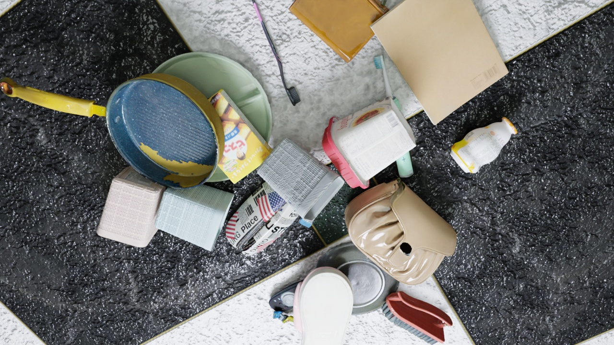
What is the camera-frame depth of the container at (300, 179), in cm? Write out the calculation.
Edges: (269, 154), (327, 203)
Real span across the line of sight ≈ 12.6 cm
Apparent span = sqrt((327 - 269)^2 + (203 - 154)^2) = 76 px
Focal length ≈ 440 px
Depth = focal length * real span / apparent span = 440 * 12.6 / 76 = 72.9 cm
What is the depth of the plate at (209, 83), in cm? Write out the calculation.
Edges: (169, 58), (228, 178)
Real span across the line of sight ≈ 23.2 cm
Apparent span = sqrt((228 - 169)^2 + (178 - 58)^2) = 134 px
Depth = focal length * real span / apparent span = 440 * 23.2 / 134 = 76.2 cm
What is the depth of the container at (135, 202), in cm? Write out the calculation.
Edges: (132, 168), (110, 239)
Real span across the line of sight ≈ 13.4 cm
Apparent span = sqrt((132 - 110)^2 + (239 - 168)^2) = 74 px
Depth = focal length * real span / apparent span = 440 * 13.4 / 74 = 79.7 cm
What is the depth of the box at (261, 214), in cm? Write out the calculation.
Edges: (233, 247), (282, 198)
Real span across the line of sight ≈ 13.0 cm
Apparent span = sqrt((282 - 233)^2 + (247 - 198)^2) = 69 px
Depth = focal length * real span / apparent span = 440 * 13.0 / 69 = 82.9 cm
